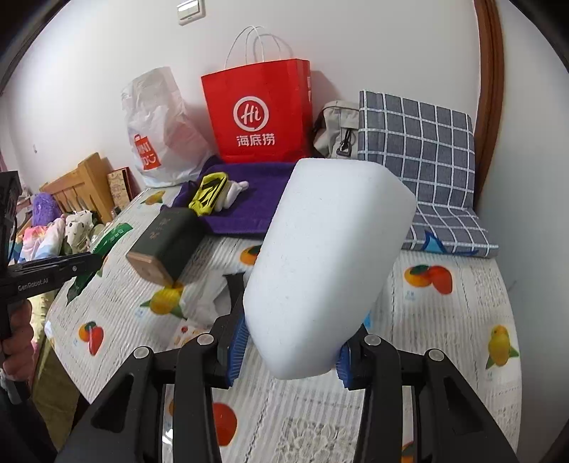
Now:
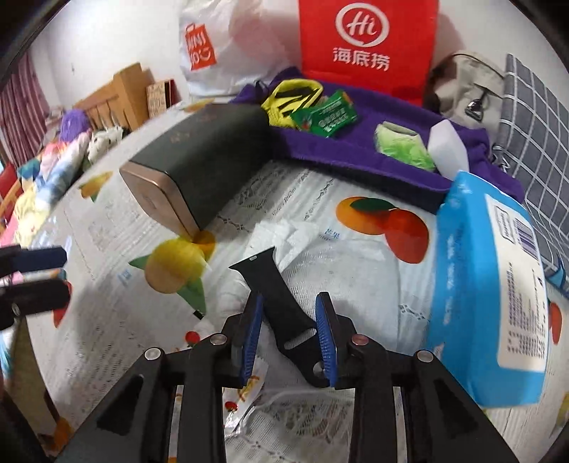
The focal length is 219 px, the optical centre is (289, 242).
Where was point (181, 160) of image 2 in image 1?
[159, 248]
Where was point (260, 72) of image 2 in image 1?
[192, 166]
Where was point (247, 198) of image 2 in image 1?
[195, 260]
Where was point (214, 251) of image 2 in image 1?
[183, 290]
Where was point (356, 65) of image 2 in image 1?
[253, 146]
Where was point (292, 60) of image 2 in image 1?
[213, 150]
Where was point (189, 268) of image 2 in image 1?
[173, 300]
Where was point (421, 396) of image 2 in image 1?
on the gripper
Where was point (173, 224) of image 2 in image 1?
[160, 281]
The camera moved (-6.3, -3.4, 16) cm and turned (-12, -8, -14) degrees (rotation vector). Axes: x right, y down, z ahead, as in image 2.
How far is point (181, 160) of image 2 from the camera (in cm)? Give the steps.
Same point in image 1: (159, 248)
Lens distortion: too large to triangulate
Depth ≈ 12.5 cm
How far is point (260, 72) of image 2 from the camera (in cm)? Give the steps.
Same point in image 1: (192, 166)
Lens distortion: too large to triangulate
Depth ≈ 30.7 cm
